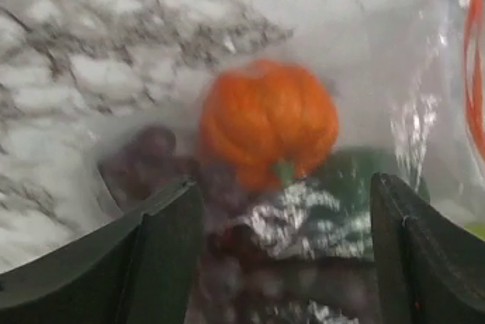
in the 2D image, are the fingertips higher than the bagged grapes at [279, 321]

Yes.

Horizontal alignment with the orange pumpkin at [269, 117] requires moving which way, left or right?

Left, as far as I can tell.

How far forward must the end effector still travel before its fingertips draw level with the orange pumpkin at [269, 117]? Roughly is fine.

The orange pumpkin at [269, 117]: 9 centimeters.

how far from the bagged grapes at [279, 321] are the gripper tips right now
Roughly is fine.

The fingertips are 12 centimeters from the bagged grapes at [279, 321].

